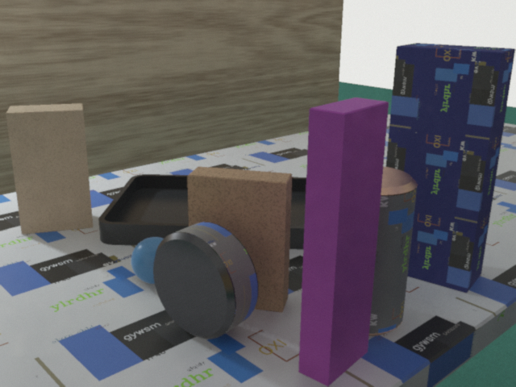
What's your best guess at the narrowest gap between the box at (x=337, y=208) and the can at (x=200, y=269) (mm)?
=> 48 millimeters.
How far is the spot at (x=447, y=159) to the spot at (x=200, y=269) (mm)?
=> 234 millimeters.
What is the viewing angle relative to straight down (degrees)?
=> 71°.
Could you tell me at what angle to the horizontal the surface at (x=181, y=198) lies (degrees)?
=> 0°.
